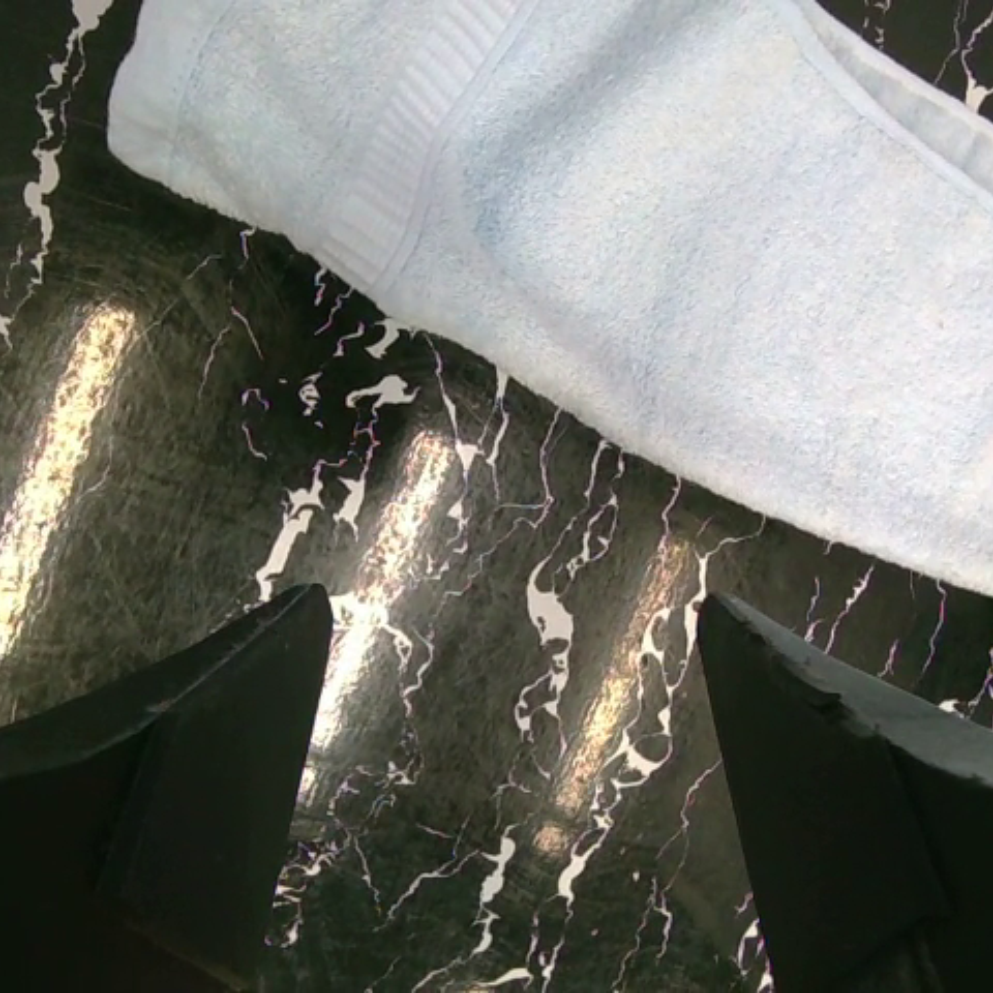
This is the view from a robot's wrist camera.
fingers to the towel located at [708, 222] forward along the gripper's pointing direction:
0.178m
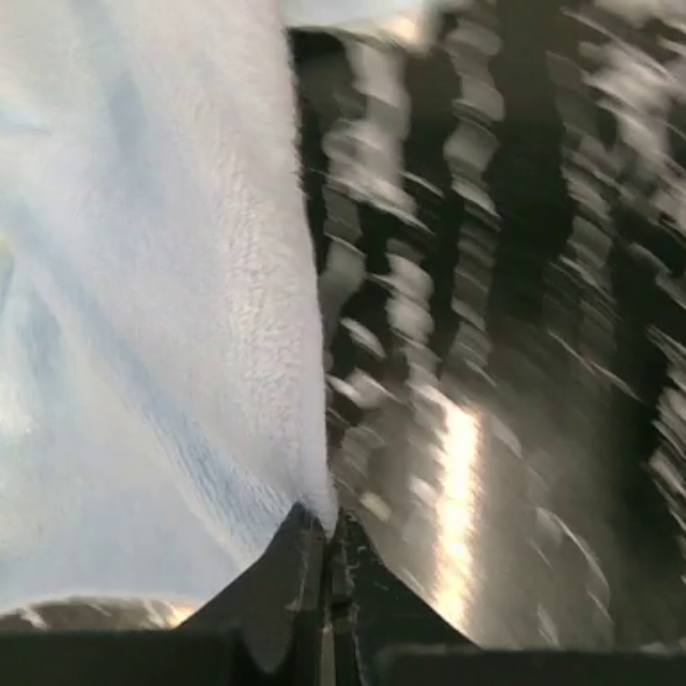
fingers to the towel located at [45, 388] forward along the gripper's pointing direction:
0.102m
